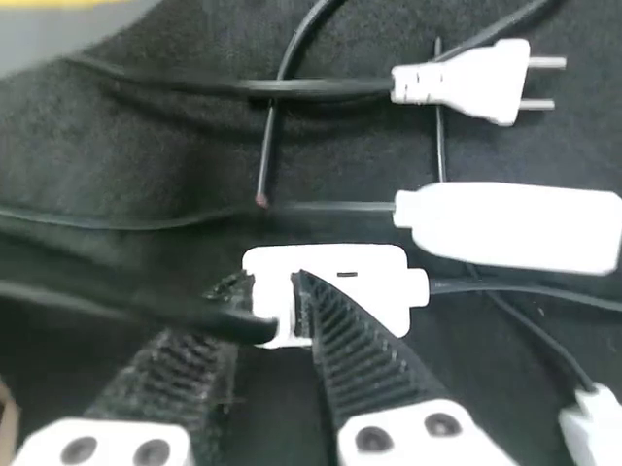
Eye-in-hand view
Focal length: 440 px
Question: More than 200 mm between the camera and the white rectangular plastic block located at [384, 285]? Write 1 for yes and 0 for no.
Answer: 0

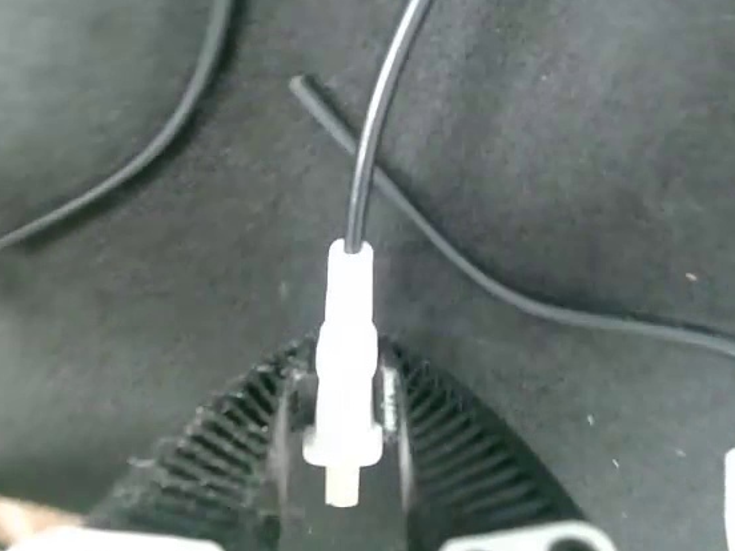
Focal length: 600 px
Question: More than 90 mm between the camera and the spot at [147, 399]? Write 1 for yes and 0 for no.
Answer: 1

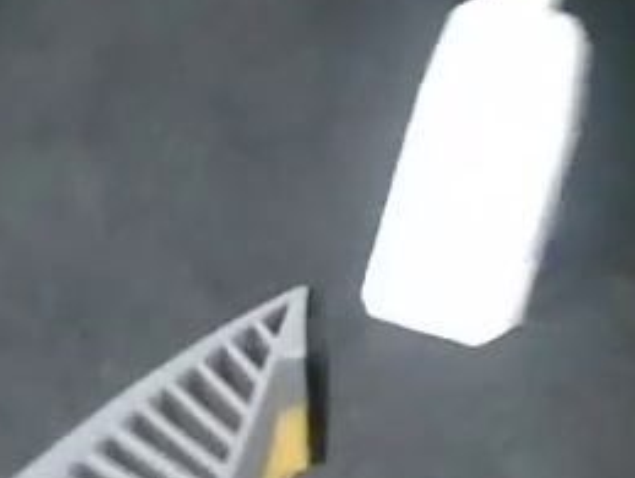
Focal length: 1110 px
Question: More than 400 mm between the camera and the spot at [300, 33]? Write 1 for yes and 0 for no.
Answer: 0

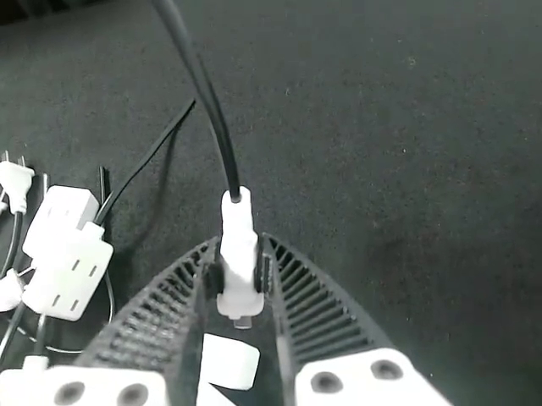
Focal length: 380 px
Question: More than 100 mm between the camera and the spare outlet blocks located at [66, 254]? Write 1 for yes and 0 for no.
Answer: 1

